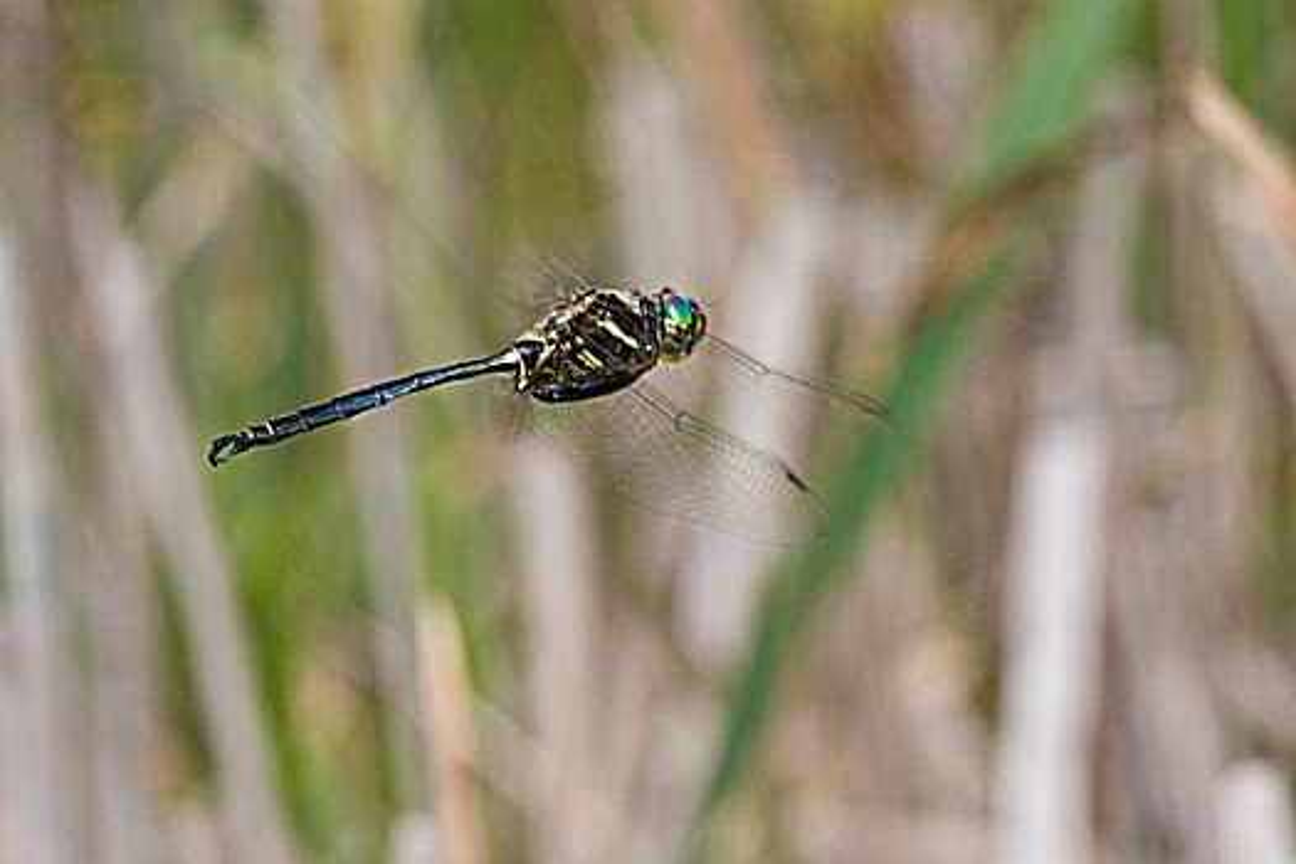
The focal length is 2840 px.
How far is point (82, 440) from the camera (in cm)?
37.3
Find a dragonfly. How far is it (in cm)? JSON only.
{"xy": [628, 408], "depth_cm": 28.7}
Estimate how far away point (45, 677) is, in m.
0.344
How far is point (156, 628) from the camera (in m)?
0.369
